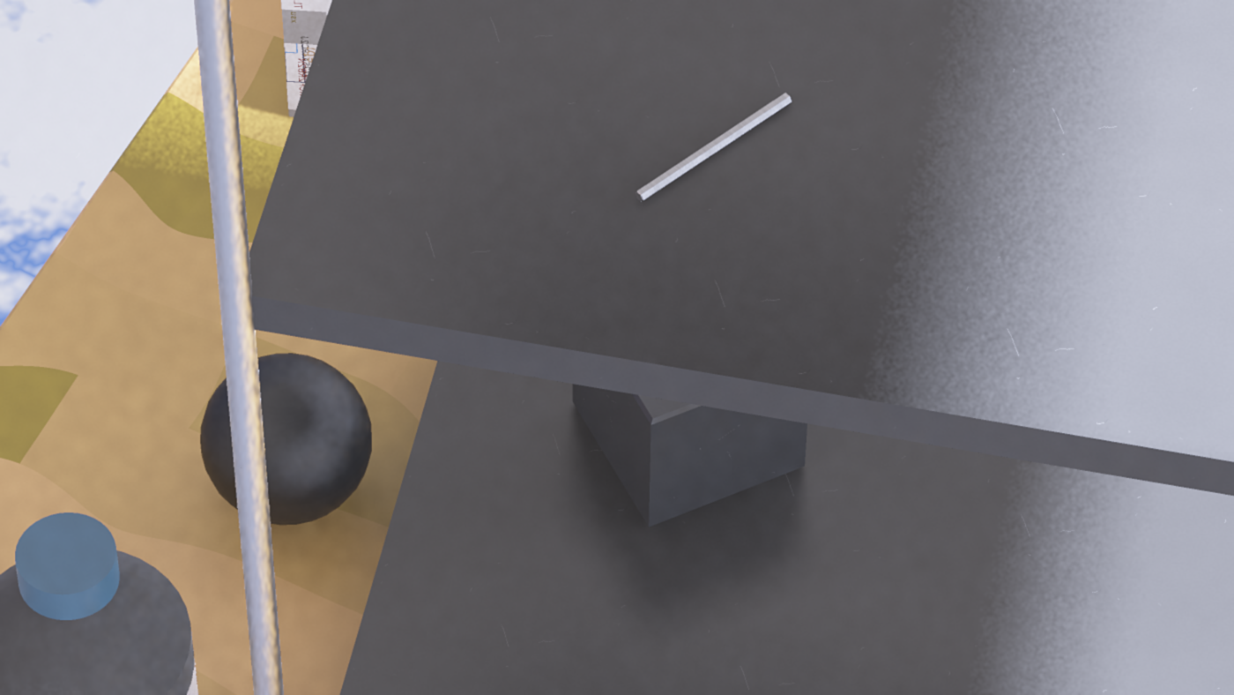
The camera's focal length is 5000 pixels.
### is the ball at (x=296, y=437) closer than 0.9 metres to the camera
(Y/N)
N

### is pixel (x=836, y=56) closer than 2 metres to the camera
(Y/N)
Y

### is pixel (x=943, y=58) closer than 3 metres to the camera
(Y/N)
Y

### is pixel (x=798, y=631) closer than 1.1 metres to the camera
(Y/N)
N

